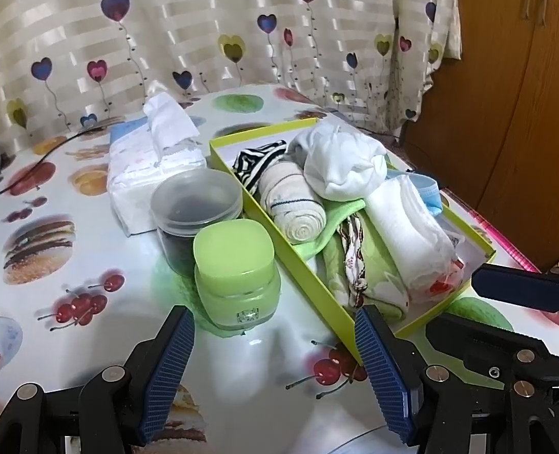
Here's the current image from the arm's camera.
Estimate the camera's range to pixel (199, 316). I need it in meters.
About 0.216 meters.
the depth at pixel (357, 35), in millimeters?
About 757 millimeters.
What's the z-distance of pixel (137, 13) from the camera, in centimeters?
About 50.0 centimeters.
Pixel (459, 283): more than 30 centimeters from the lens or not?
No.
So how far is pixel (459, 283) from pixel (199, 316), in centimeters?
About 19.2 centimeters.
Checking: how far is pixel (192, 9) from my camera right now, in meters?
About 0.538 meters.
